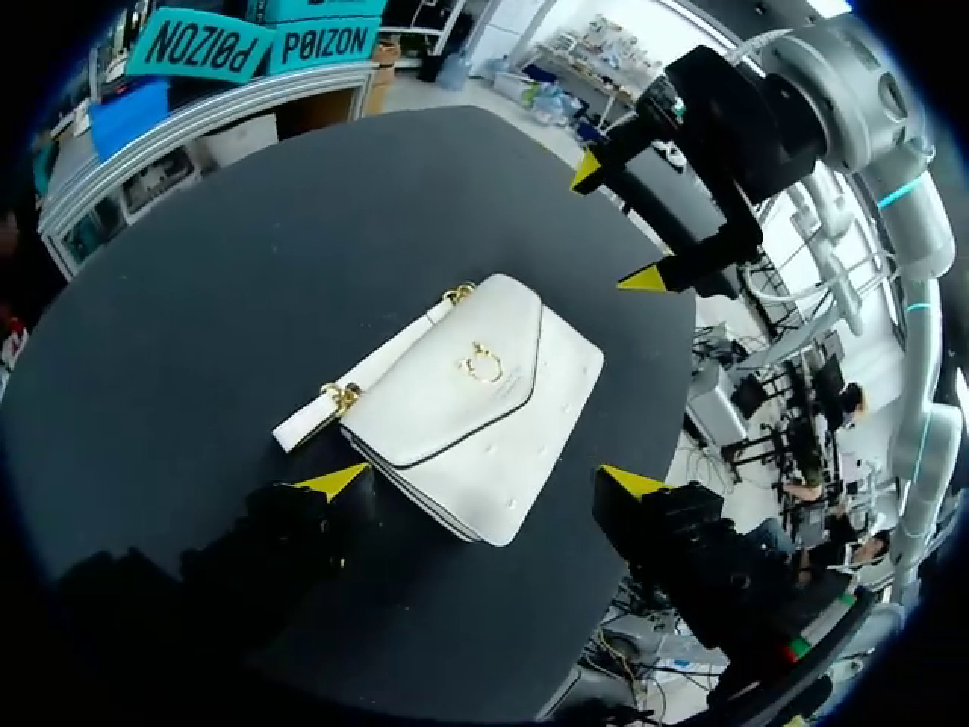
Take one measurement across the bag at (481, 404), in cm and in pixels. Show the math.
Actual size ≈ 17.4 cm
Edges: (374, 351), (564, 446)
Size in pixels = sqrt((564 - 374)^2 + (446 - 351)^2) = 212 px
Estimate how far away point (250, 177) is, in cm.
27.8
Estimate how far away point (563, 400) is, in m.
0.261
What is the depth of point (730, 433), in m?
1.500
